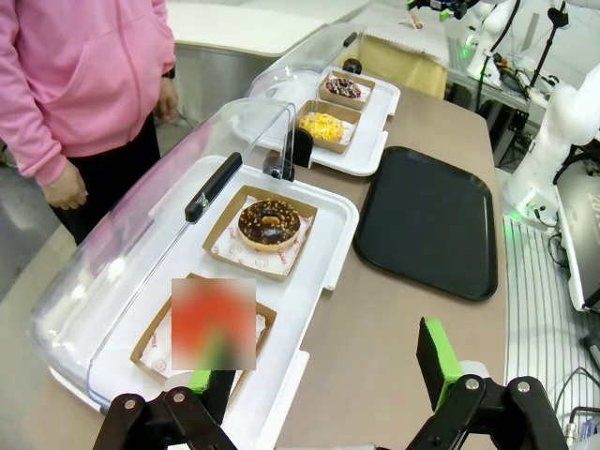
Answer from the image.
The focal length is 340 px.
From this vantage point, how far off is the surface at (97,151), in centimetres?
64.2 cm.

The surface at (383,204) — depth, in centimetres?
61.2 cm.

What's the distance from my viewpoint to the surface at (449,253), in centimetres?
55.8 cm.

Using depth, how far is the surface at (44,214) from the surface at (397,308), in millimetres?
1805 mm.

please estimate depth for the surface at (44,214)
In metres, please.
1.452 m.

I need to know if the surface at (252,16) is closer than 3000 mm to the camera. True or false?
True.

